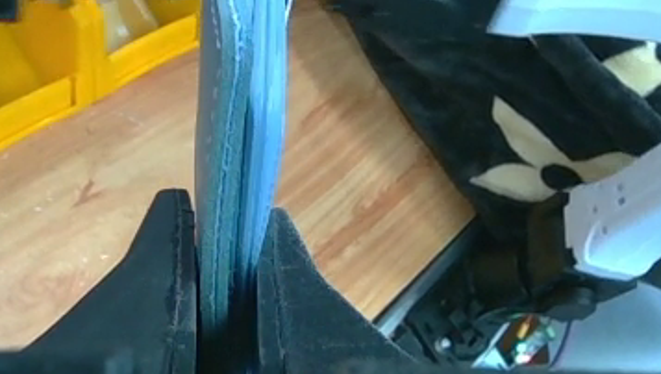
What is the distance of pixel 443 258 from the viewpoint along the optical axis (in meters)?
0.734

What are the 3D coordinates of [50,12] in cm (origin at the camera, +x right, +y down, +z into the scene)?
(-17.7, -11.1, 48.3)

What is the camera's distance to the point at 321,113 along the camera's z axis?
27.33 inches

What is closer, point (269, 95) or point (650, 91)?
point (269, 95)

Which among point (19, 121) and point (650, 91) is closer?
point (19, 121)

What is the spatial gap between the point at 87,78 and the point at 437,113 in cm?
33.7

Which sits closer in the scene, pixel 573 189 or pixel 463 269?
pixel 573 189

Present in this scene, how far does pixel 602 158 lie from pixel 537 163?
5.2cm

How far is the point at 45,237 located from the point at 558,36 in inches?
15.31

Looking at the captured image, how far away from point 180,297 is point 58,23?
16.94 inches

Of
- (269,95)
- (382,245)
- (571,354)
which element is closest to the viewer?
(269,95)

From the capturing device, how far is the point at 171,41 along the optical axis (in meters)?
0.564

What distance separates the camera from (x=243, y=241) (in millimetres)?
105

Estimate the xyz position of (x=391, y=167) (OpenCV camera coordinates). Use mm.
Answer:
(52, -19, 730)

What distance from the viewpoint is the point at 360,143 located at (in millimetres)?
713

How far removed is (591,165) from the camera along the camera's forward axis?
661mm

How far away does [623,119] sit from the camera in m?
0.622

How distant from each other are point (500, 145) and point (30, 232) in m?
0.391

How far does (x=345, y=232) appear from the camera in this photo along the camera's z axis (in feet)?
2.203

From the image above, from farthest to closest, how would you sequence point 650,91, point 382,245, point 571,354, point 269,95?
1. point 571,354
2. point 382,245
3. point 650,91
4. point 269,95

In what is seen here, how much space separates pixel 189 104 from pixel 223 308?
516 mm

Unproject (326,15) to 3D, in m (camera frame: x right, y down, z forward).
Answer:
(-0.005, -0.159, 0.735)

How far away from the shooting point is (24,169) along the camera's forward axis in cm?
50.7
